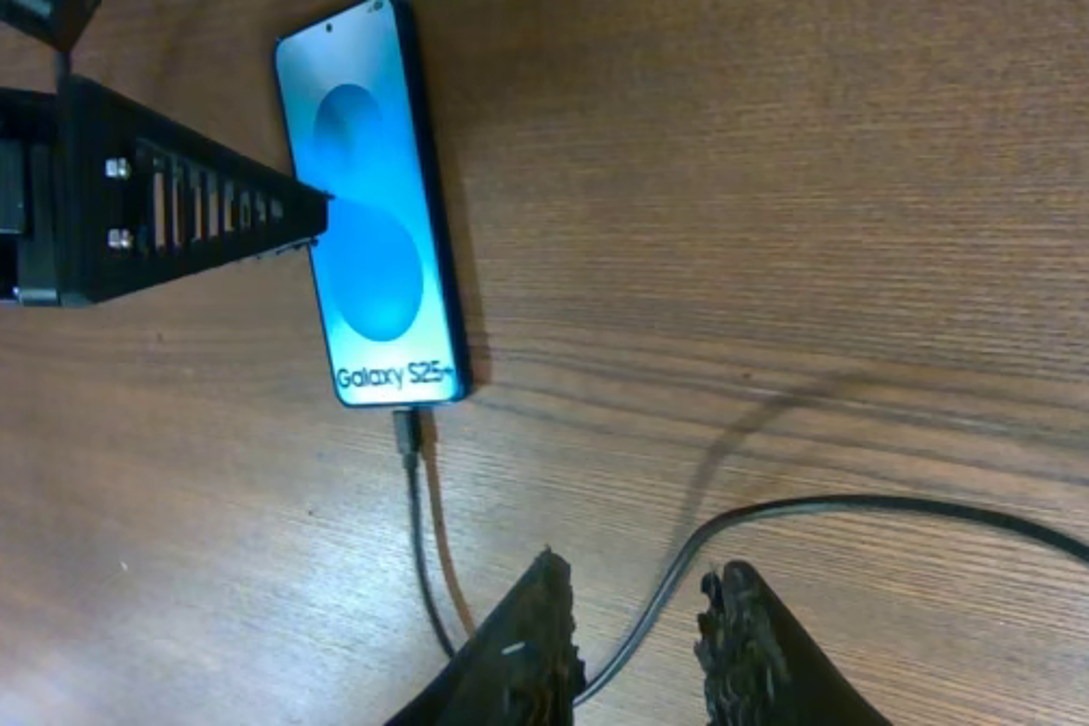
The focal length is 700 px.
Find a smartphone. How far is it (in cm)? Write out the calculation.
Location: (348, 74)
Edge pixels: (338, 14), (410, 405)
Apparent span = sqrt((410 - 338)**2 + (405 - 14)**2) = 398 px
Physical span ~ 15.8 cm
Distance from the camera = focal length * physical span / apparent span = 700 * 15.8 / 398 = 27.8 cm
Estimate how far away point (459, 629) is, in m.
0.307
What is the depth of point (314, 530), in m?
0.343
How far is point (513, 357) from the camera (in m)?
0.271
